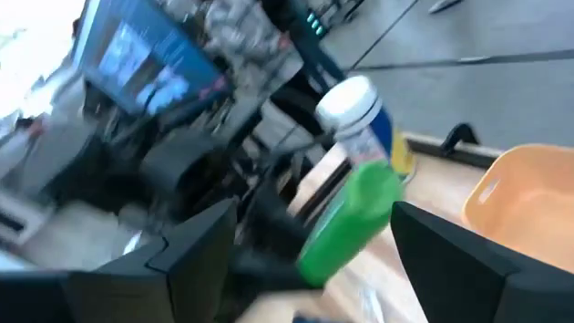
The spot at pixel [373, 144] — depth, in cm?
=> About 51.8 cm
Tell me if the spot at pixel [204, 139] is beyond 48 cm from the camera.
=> No
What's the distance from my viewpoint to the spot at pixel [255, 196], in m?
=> About 0.228 m
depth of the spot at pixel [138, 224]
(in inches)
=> About 9.9 in
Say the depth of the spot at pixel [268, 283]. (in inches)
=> About 7.6 in
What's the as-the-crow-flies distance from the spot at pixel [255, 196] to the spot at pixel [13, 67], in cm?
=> About 452.3 cm
